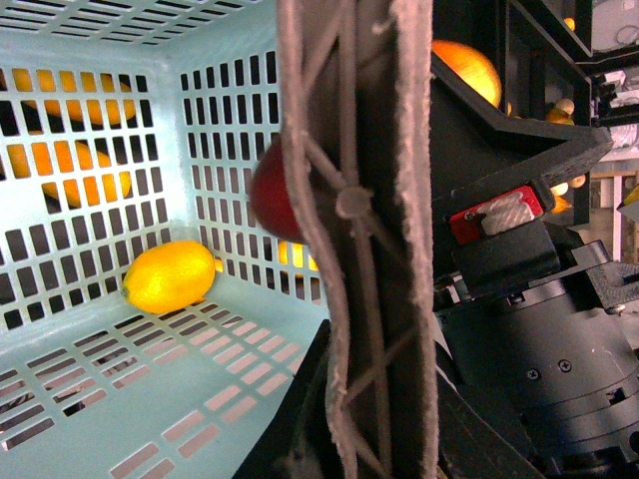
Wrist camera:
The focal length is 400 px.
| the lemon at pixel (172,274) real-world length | 7.6 cm |
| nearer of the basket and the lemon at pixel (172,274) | the basket |
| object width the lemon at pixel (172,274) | 5.4 cm |
